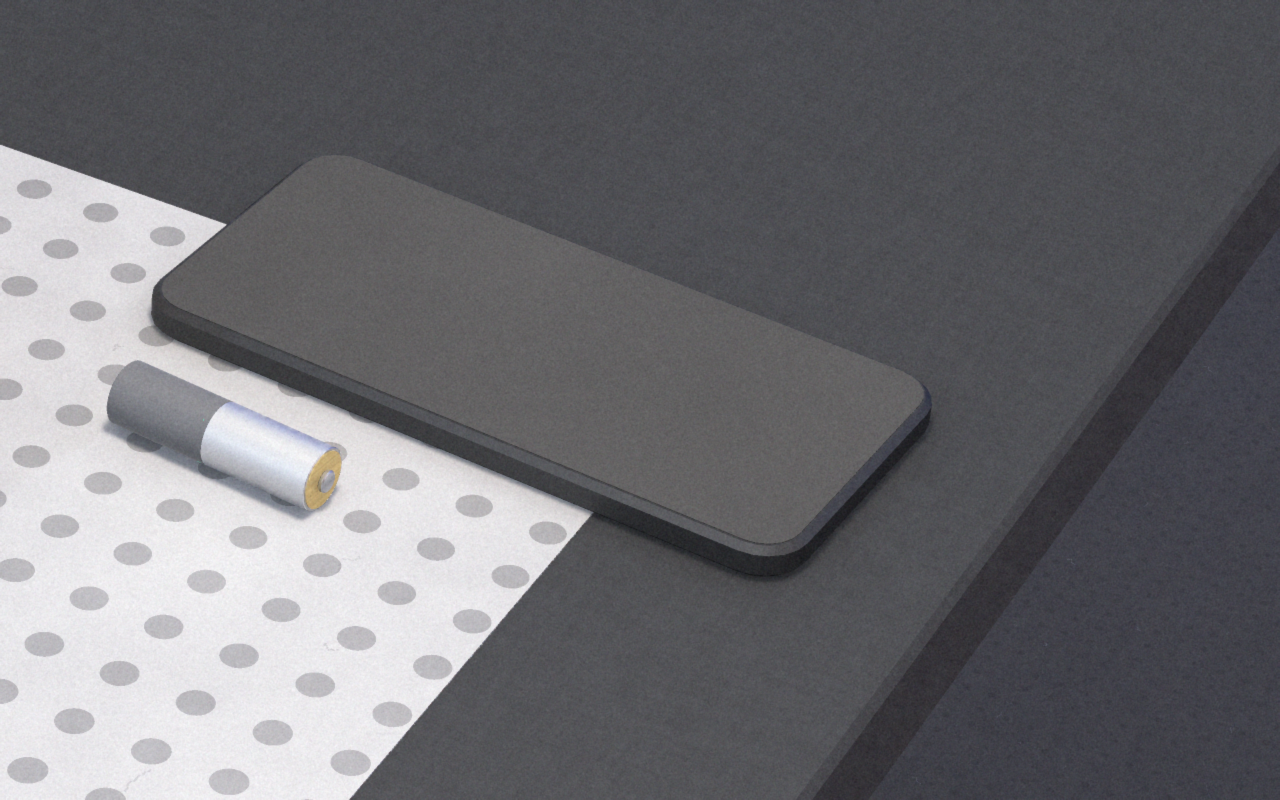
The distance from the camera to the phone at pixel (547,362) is 103.3 cm.
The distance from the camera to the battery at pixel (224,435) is 99.6 cm.
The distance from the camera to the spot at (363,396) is 102.0 cm.
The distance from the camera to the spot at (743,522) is 99.4 cm.
